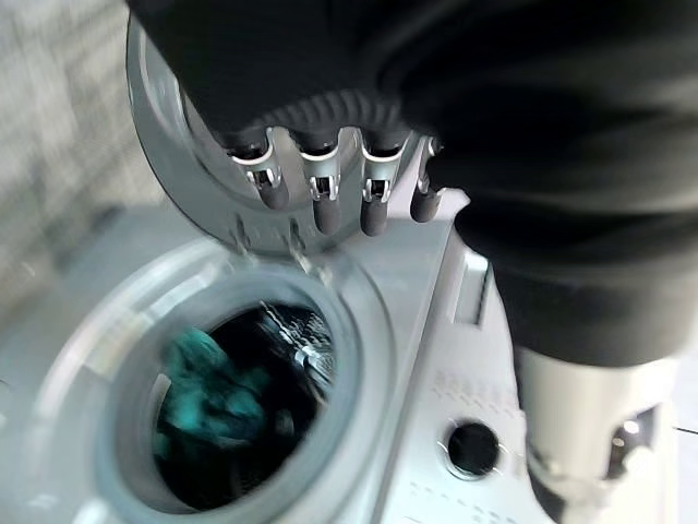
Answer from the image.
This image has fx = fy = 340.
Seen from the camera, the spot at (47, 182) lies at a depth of 53.5 cm.
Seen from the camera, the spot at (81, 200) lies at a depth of 58.2 cm.
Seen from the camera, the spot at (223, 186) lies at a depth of 43.5 cm.
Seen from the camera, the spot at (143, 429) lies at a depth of 43.2 cm.
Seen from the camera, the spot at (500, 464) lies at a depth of 28.5 cm.
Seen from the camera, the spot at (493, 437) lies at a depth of 29.1 cm.
